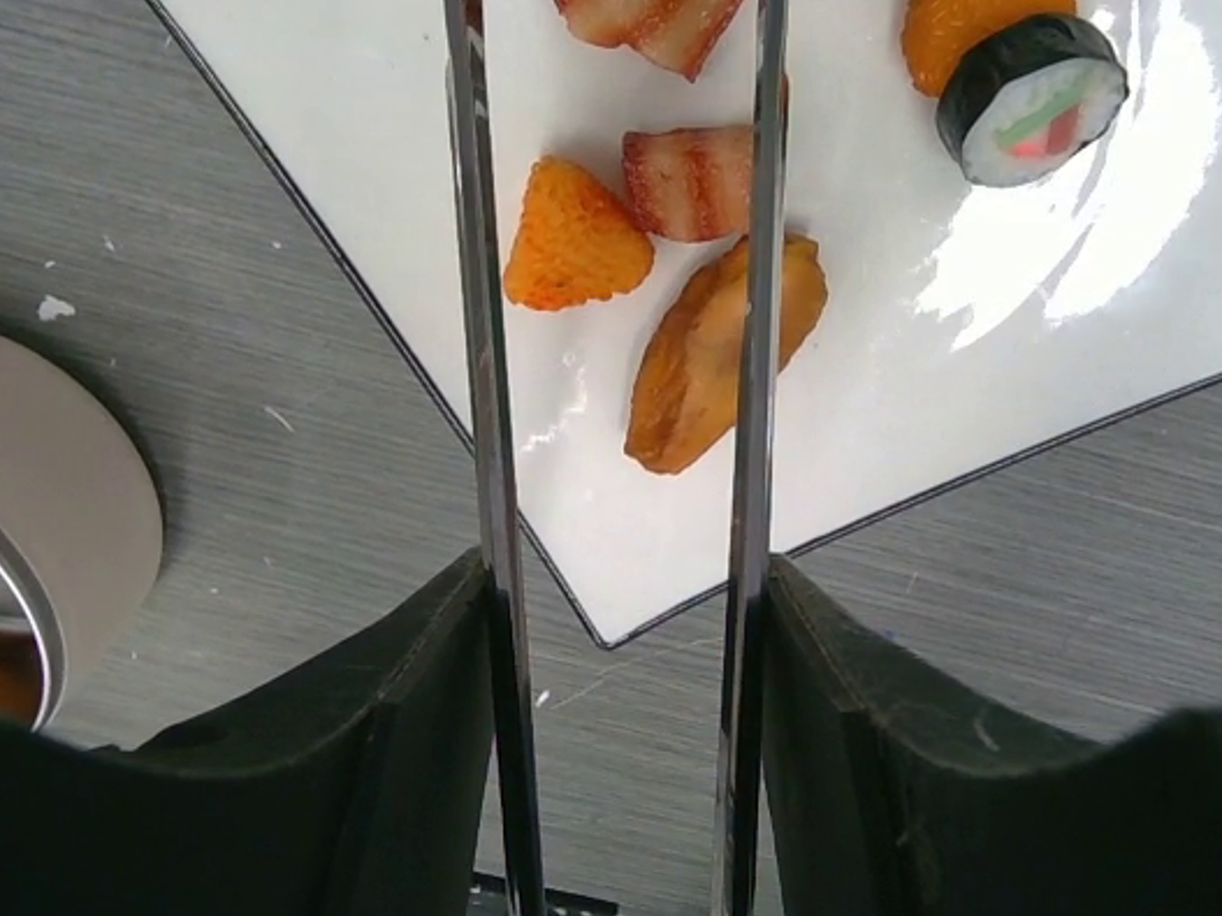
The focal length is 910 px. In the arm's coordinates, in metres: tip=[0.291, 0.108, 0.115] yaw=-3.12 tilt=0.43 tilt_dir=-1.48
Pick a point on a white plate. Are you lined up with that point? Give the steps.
White plate: pixel (1204, 246)
Going straight down, the gripper lands at: (642, 380)
Offset right in the picture ≈ 0.129 m
Offset up in the picture ≈ 0.033 m
Picture right, in the arm's axes = (cos(yaw), sin(yaw)) = (cos(-3.12), sin(-3.12)) = (-1.000, -0.022)
Picture up, in the arm's axes = (-sin(yaw), cos(yaw)) = (0.022, -1.000)
Move = offset right * picture right + offset up * picture up = 0.129 * (-1.000, -0.022) + 0.033 * (0.022, -1.000) = (-0.128, -0.036) m
New position = tip + move = (0.291, 0.108) + (-0.128, -0.036) = (0.163, 0.072) m
Distance to move = sqrt((-0.128)^2 + (-0.036)^2) = 0.133 m
Lined up (within 0.02 m)? 0.133 >= 0.02, so no
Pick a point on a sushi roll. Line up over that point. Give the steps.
Sushi roll: pixel (1035, 91)
Going straight down, the gripper lands at: (642, 380)
Offset right in the picture ≈ 0.077 m
Offset up in the picture ≈ 0.068 m
Picture right, in the arm's axes = (cos(yaw), sin(yaw)) = (cos(-3.12), sin(-3.12)) = (-1.000, -0.022)
Picture up, in the arm's axes = (-sin(yaw), cos(yaw)) = (0.022, -1.000)
Move = offset right * picture right + offset up * picture up = 0.077 * (-1.000, -0.022) + 0.068 * (0.022, -1.000) = (-0.076, -0.070) m
New position = tip + move = (0.291, 0.108) + (-0.076, -0.070) = (0.215, 0.038) m
Distance to move = sqrt((-0.076)^2 + (-0.070)^2) = 0.103 m
Lined up already (within 0.02 m)? 0.103 >= 0.02, so no
